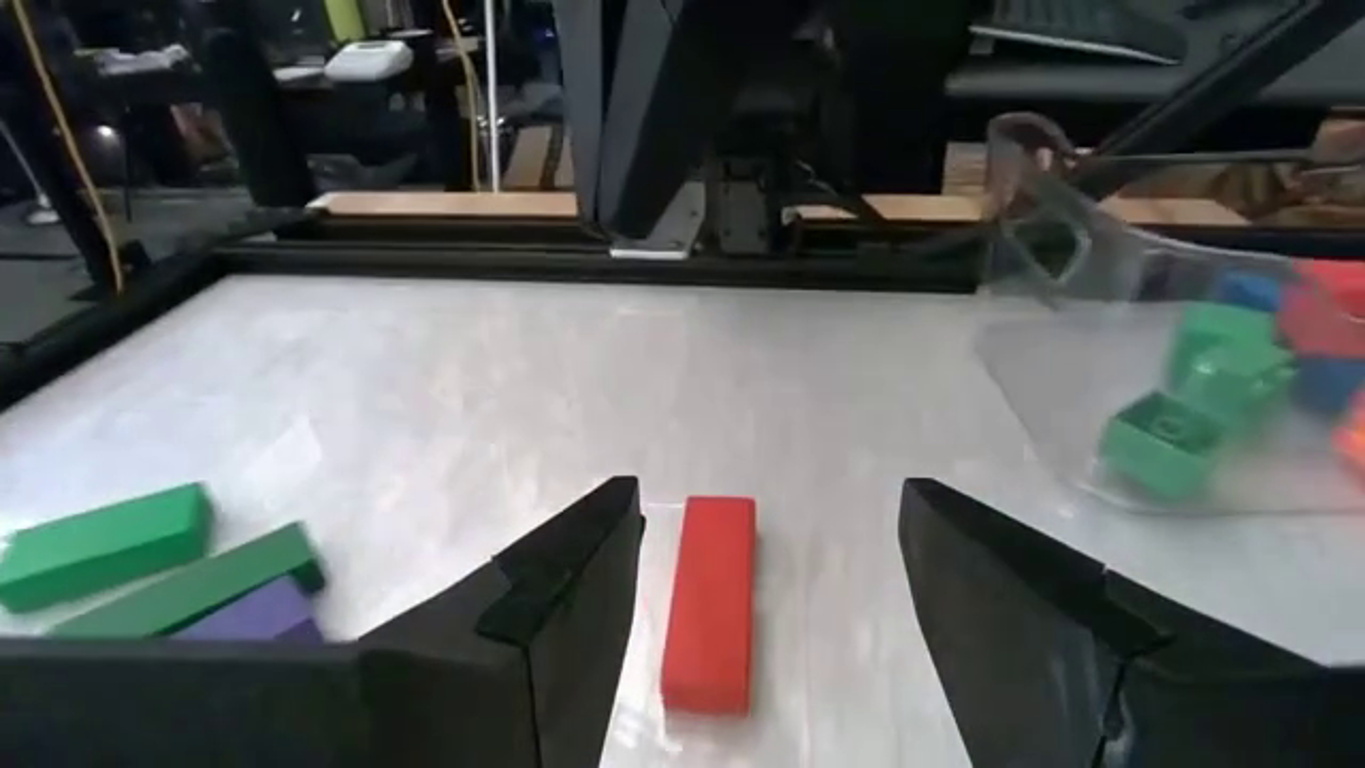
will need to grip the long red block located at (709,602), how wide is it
About 2.6 centimetres.
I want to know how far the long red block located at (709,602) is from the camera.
Around 21.8 centimetres.
